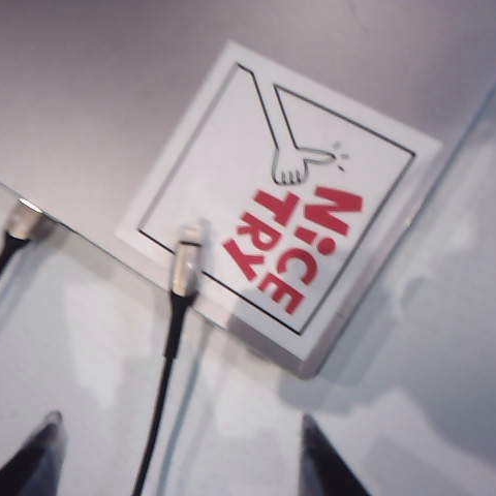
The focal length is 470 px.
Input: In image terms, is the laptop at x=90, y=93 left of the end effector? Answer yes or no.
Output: Yes.
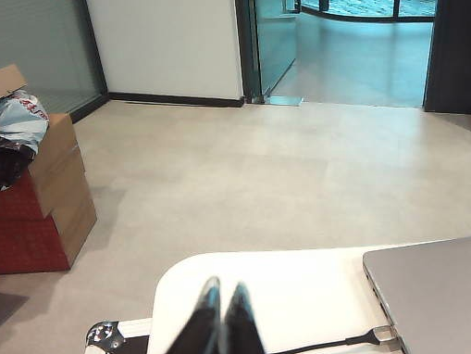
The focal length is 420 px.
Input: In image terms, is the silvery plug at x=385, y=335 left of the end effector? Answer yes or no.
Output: No.
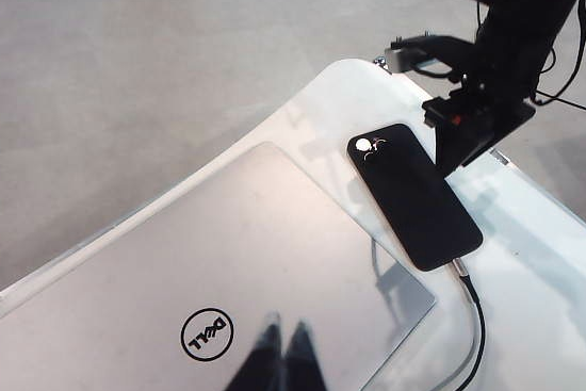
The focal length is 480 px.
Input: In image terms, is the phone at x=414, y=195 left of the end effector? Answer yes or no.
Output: No.
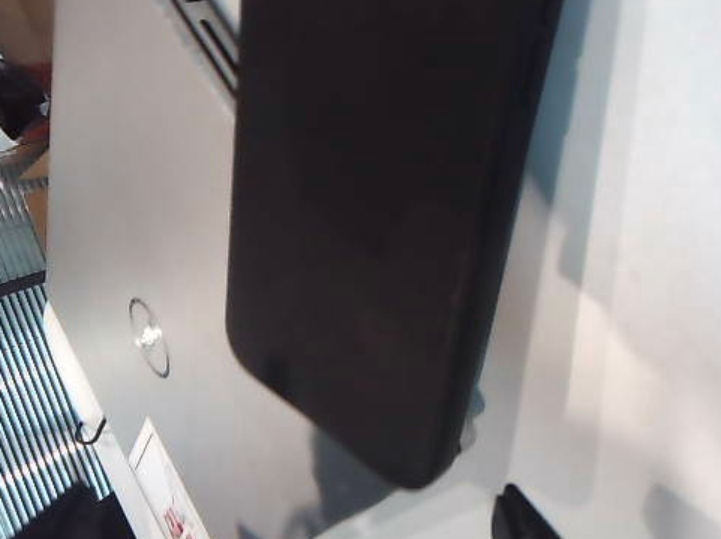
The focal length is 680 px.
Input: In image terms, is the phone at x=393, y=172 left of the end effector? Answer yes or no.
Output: No.
